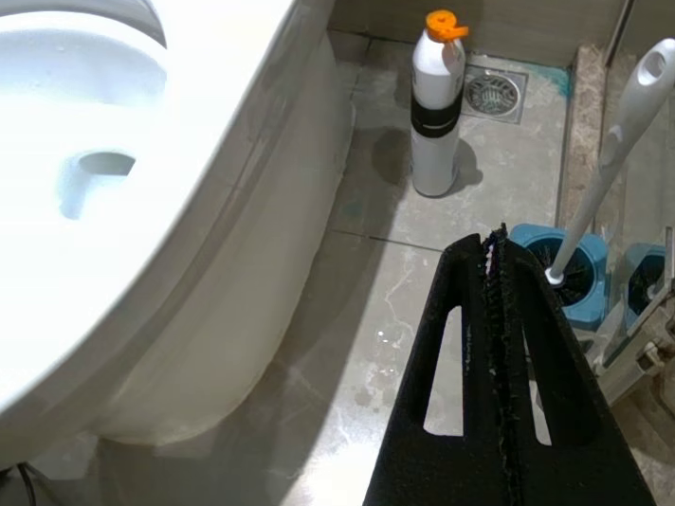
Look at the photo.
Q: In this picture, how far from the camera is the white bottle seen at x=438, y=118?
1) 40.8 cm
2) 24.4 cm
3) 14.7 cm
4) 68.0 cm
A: 4) 68.0 cm
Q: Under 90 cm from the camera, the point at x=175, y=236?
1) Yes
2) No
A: 1) Yes
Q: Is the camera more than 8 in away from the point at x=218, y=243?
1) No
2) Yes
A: 2) Yes
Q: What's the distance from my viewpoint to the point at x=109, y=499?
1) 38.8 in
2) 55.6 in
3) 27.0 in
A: 3) 27.0 in
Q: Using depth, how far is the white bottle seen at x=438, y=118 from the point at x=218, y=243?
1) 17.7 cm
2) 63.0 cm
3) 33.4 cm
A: 3) 33.4 cm
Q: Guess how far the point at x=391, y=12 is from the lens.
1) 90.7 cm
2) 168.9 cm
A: 1) 90.7 cm
